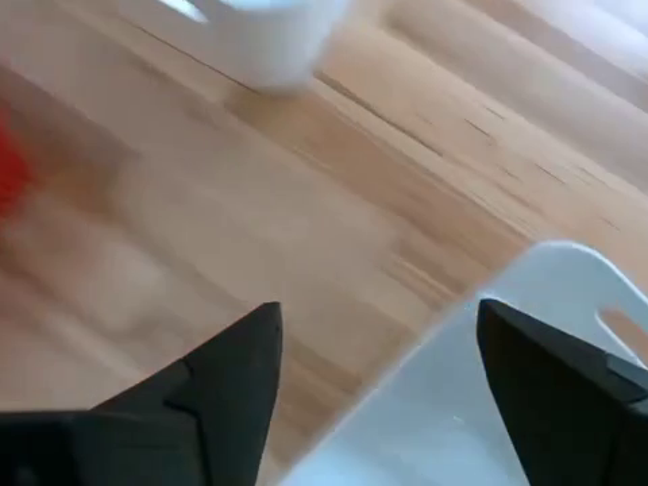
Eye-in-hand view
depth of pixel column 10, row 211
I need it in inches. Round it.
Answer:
It's roughly 9 in from the lens.
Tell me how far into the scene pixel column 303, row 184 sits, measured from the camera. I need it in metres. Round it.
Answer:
That's 0.23 m.
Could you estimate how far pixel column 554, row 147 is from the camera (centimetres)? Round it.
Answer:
About 23 cm from the camera.
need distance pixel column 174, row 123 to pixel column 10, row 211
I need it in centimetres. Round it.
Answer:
Somewhere around 9 cm.
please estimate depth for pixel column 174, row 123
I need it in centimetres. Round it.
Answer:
Approximately 24 cm.
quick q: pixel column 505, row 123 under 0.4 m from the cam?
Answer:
Yes.
